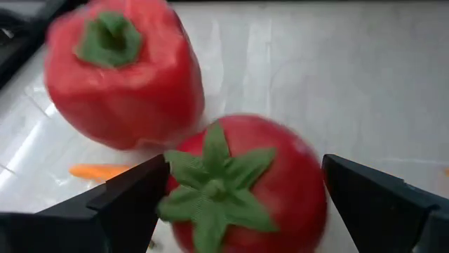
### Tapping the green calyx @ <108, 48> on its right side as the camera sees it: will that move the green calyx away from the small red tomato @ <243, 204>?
yes

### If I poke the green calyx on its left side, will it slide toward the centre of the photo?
yes

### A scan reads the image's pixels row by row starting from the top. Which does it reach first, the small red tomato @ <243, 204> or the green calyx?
the green calyx

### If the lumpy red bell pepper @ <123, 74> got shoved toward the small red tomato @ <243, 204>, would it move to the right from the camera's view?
yes

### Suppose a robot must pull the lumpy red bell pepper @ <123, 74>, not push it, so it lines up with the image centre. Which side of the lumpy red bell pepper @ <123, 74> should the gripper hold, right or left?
right

